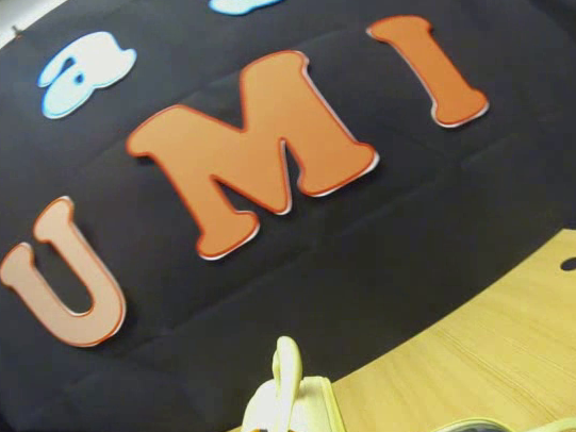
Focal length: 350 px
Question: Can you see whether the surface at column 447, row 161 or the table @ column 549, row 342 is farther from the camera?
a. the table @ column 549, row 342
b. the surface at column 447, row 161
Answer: b. the surface at column 447, row 161

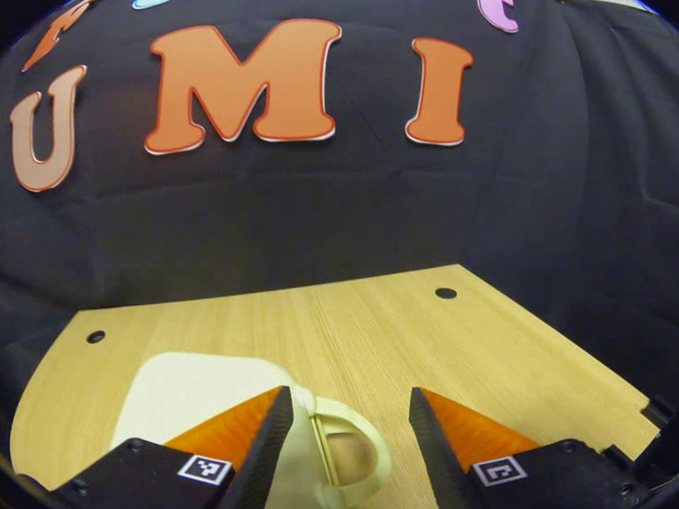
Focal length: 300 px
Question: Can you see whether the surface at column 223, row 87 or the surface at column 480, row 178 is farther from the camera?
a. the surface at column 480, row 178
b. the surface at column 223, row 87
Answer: a. the surface at column 480, row 178

